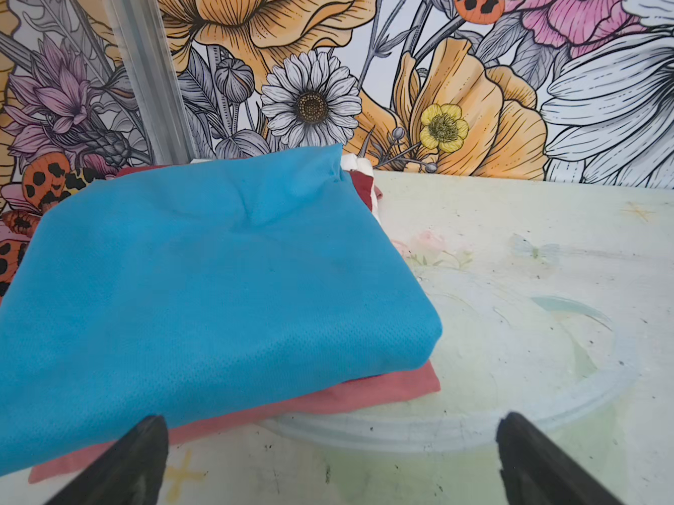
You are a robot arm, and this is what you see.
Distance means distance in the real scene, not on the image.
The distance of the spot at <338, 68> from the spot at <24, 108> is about 30.3 centimetres.
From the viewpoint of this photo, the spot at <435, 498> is 17.8 centimetres away.
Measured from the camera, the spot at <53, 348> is 14.2 centimetres away.
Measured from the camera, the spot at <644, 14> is 33.1 centimetres away.
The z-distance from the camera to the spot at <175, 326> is 14.4 centimetres.
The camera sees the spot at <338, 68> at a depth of 39.7 centimetres.
